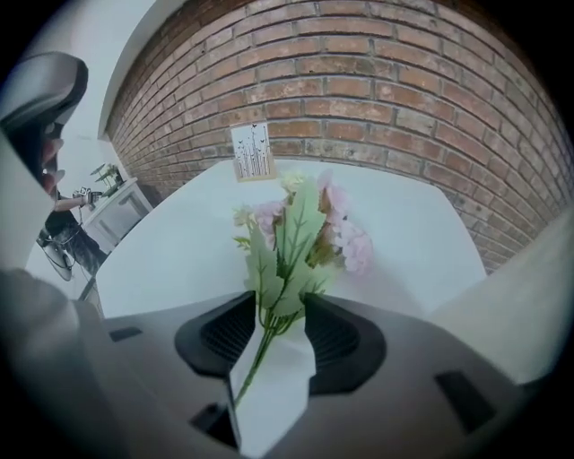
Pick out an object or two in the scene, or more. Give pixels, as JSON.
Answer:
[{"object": "flowers", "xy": [305, 229]}]

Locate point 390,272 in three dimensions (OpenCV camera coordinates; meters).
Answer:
(0.140, 0.056, 0.144)

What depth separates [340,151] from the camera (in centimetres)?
34.3

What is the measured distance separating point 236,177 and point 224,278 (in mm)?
296

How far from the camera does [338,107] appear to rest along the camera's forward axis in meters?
0.259

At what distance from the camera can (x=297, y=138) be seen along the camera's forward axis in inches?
14.21

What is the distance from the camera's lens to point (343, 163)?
36.2 centimetres

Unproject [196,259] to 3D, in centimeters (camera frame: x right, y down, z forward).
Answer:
(-13.0, 4.6, 18.5)

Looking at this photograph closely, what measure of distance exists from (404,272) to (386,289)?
0.135 feet

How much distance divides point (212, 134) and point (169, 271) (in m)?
0.525

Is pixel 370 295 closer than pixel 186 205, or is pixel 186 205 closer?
pixel 370 295

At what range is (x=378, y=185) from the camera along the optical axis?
0.279 m

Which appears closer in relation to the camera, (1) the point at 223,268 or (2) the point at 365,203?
(1) the point at 223,268

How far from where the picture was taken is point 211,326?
0.052 metres

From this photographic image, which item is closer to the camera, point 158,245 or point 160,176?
point 158,245

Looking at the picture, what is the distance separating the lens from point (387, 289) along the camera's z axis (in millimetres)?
132

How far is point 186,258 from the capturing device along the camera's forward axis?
0.615 ft

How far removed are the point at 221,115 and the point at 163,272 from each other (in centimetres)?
51.3
